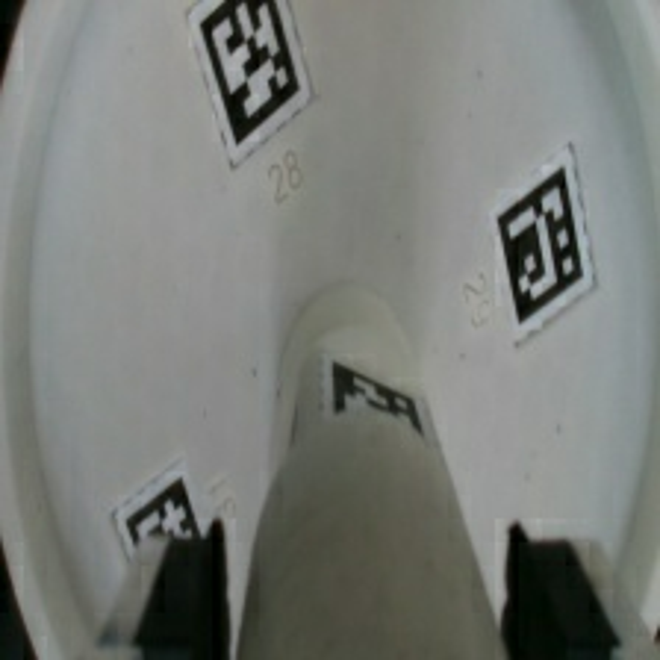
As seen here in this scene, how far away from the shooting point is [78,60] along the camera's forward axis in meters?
0.124

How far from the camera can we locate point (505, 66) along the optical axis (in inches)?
5.02

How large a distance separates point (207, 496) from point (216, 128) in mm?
63

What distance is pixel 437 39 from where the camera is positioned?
0.126 meters

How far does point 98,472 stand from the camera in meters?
0.143

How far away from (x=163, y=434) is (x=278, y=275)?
0.045 metres

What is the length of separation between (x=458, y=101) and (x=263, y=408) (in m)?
0.075

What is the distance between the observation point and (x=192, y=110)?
0.127 meters

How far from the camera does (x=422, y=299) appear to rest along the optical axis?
0.138 meters

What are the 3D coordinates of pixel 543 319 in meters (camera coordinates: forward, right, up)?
(0.140, 0.062, 0.001)

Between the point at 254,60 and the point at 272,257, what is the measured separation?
31mm

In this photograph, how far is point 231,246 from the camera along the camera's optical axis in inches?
5.25

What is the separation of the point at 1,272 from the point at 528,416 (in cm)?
15.5

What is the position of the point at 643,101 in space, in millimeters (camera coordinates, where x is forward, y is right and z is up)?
(126, 84, 34)

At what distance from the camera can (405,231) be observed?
0.134 m

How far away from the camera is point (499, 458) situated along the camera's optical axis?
5.77 inches

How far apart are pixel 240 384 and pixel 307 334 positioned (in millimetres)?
23

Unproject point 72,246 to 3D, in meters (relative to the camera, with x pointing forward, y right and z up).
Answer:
(0.132, -0.074, 0.012)
